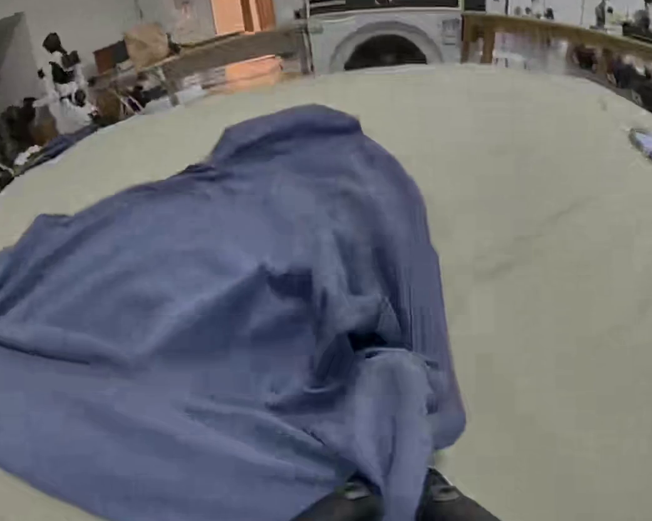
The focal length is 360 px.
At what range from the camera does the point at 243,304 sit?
0.269 m

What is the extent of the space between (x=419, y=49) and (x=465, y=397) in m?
1.454

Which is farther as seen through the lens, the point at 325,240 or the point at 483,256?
the point at 325,240

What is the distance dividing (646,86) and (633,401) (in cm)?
426.9

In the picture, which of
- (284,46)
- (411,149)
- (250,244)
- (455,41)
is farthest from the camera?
(284,46)

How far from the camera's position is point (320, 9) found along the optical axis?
1196mm

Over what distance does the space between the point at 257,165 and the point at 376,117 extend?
8.84 inches

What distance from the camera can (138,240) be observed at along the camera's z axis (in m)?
0.349

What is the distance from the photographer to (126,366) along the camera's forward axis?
227 millimetres

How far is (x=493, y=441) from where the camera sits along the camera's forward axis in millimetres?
132

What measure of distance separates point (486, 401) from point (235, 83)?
7.804 ft

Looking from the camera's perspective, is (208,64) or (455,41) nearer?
(455,41)

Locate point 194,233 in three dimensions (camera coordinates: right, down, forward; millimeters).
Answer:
(-128, -29, 335)

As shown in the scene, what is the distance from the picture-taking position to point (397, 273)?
0.243 meters

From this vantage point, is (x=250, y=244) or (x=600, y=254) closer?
(x=600, y=254)

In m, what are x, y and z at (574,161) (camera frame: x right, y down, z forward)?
(0.279, -0.127, 0.338)

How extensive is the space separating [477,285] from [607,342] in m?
0.090

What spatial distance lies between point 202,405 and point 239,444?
0.039 m

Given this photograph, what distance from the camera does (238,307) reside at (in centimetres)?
26.7

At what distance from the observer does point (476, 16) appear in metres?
1.080

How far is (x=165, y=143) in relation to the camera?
0.638 metres

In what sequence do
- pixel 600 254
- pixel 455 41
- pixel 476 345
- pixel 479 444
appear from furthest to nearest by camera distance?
pixel 455 41
pixel 600 254
pixel 476 345
pixel 479 444

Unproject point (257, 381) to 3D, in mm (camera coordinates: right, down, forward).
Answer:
(-46, 76, 219)
